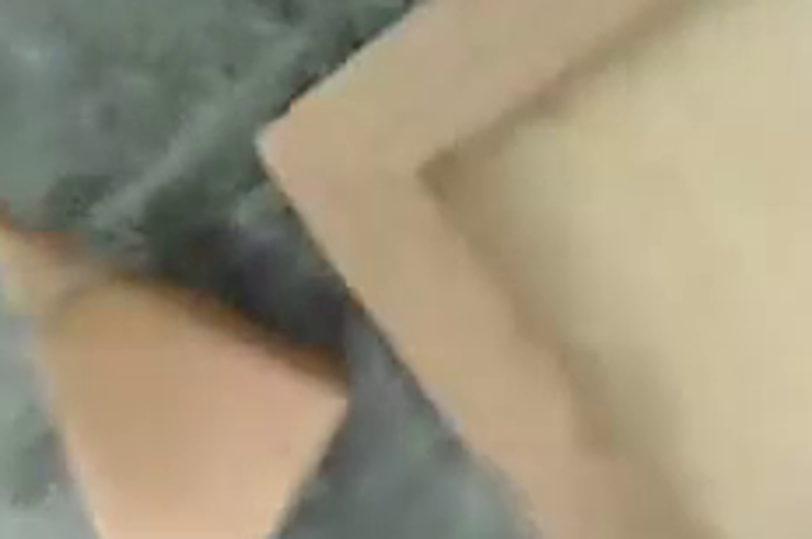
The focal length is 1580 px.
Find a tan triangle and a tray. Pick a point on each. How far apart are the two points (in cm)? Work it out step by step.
Tan triangle: pixel (176, 439), depth ≈ 14.0 cm
Tray: pixel (505, 404), depth ≈ 14.4 cm
Difference across the image ≈ 3.0 cm
Depth difference = 14.4 − 14.0 = 0.4 cm
Distance = √(difference across the image² + depth difference²) = √(3.0² + 0.4²) = 3.0 cm
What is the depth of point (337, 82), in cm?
13.3
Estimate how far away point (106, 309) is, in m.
0.138
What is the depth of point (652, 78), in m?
0.137
